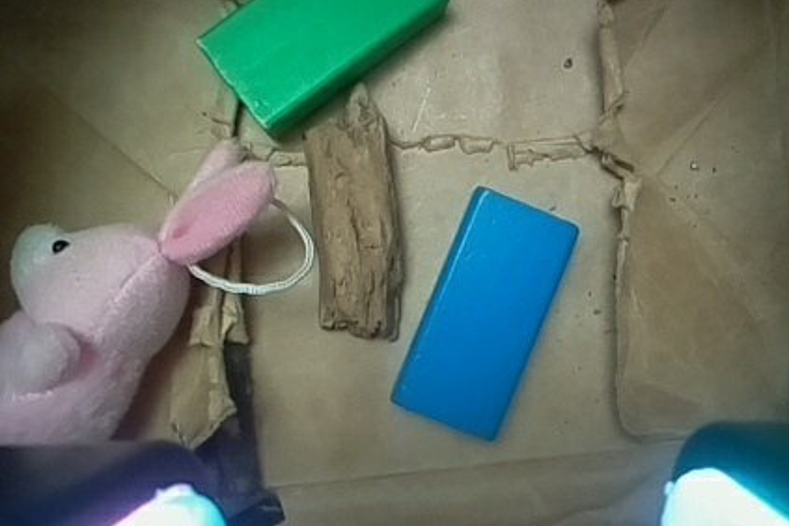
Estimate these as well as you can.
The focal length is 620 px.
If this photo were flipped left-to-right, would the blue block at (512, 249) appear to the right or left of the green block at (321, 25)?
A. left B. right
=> A
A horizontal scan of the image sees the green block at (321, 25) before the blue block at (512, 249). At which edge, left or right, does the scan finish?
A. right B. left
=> A
